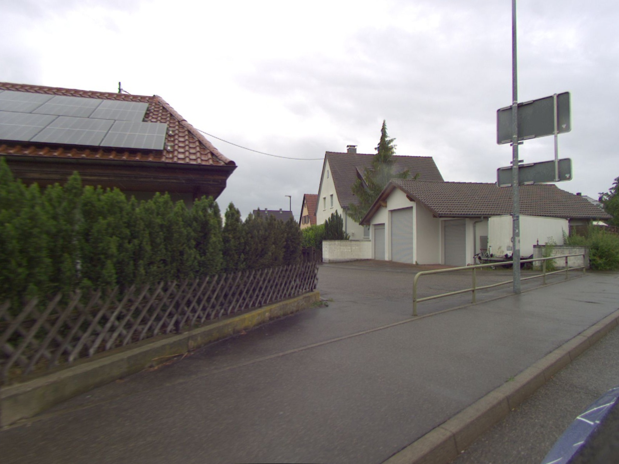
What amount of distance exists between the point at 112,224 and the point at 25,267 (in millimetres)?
975

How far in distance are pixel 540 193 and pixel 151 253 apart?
25.5 m

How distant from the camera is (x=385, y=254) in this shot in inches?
1081

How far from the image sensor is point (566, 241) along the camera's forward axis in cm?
1867

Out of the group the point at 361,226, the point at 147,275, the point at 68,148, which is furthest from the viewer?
the point at 361,226

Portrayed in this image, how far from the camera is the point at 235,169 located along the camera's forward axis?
705cm

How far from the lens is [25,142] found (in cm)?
595

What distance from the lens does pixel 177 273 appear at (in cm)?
488

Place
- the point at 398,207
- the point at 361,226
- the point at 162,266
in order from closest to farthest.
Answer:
the point at 162,266 → the point at 398,207 → the point at 361,226

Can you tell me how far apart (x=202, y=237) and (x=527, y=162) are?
27.4ft

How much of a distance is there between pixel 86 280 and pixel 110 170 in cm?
305

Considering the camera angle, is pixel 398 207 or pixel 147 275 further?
pixel 398 207

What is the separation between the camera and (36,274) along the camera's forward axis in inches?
122

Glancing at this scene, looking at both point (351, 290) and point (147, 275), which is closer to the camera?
point (147, 275)

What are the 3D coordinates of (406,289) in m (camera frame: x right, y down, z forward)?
(2.73, 1.55, 11.12)

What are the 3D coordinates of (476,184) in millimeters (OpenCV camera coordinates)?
(10411, -2875, 24945)

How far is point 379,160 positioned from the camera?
32376 mm

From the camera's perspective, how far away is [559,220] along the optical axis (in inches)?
733

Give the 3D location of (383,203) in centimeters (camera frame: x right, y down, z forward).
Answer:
(497, -185, 2647)

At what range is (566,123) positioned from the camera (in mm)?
9289

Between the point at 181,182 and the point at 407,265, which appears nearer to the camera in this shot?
the point at 181,182

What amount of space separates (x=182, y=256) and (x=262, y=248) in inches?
71.7

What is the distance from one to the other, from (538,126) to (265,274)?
783 cm
